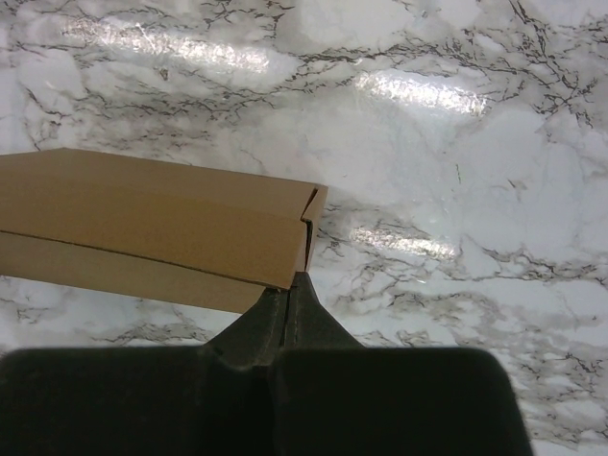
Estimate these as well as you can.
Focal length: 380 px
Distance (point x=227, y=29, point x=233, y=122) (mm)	55
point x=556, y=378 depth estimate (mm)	297
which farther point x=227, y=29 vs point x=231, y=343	point x=227, y=29
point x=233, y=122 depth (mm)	248
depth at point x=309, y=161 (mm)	253
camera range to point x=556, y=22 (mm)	220
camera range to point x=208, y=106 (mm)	245
